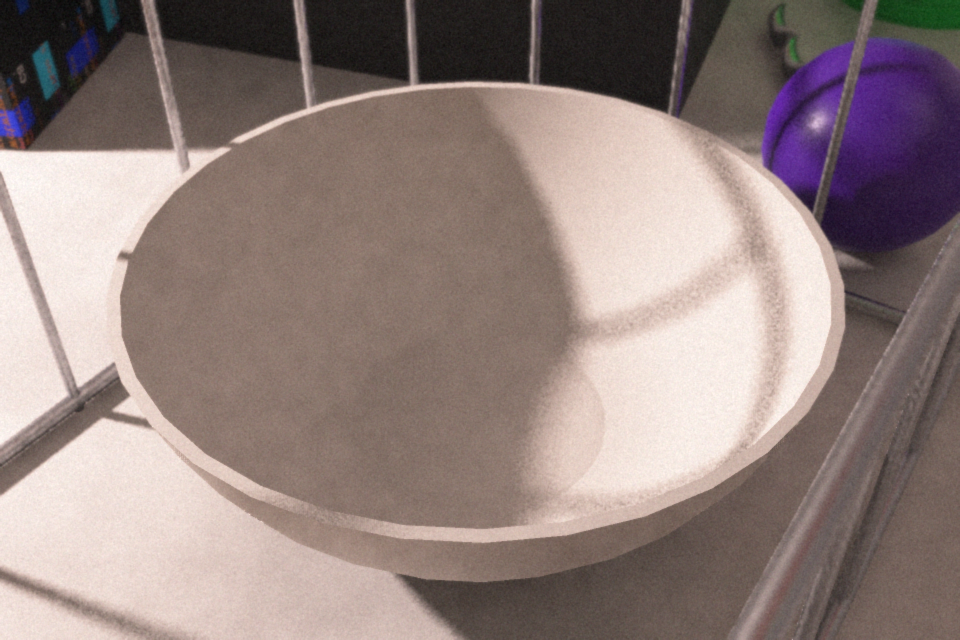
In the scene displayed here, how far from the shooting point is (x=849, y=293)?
322mm

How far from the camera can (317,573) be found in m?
0.251

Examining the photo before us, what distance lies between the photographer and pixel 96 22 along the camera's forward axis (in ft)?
1.455

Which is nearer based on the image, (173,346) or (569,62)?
(173,346)

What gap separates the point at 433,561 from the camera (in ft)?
0.637

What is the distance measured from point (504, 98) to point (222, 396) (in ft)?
0.400

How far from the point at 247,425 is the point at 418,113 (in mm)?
109

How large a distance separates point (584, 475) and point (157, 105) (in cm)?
25.5

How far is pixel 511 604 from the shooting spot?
0.801 ft

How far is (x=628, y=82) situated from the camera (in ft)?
1.324

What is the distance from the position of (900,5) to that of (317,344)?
32.8 cm

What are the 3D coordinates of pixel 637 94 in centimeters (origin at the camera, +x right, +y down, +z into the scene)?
(6.1, -8.7, 40.5)

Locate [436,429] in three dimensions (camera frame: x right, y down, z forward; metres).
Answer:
(-0.012, 0.029, 0.281)

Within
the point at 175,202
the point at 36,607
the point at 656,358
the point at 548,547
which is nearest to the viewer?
the point at 548,547

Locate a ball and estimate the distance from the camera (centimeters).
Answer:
(879, 144), 30.2 centimeters

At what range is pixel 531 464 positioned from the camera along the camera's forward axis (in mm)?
272

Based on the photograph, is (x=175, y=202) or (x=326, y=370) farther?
(x=326, y=370)

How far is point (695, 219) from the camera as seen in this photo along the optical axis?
294 millimetres
